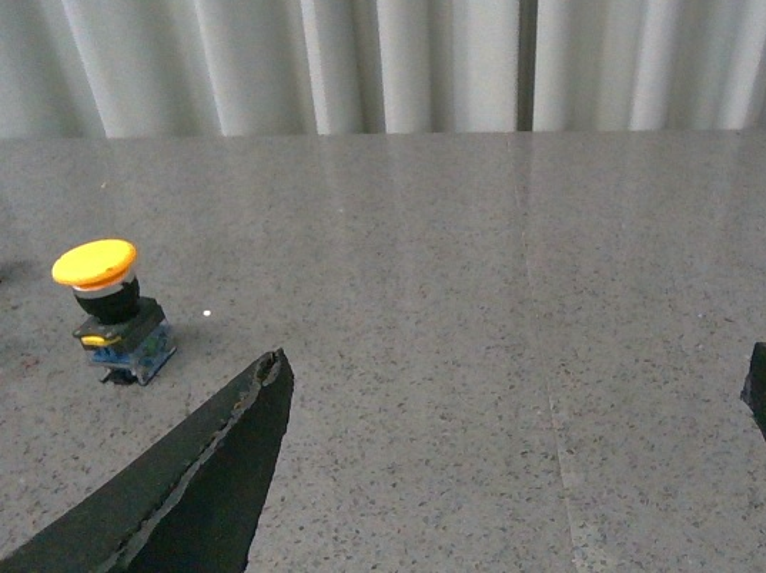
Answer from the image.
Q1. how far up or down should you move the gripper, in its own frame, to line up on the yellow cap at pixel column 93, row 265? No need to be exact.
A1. The up/down offset of the yellow cap at pixel column 93, row 265 from the tool axis, in the gripper's frame, is 0.09 m down.

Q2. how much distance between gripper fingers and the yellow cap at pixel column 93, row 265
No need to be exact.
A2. From the fingertips, the distance to the yellow cap at pixel column 93, row 265 comes to 0.27 m.

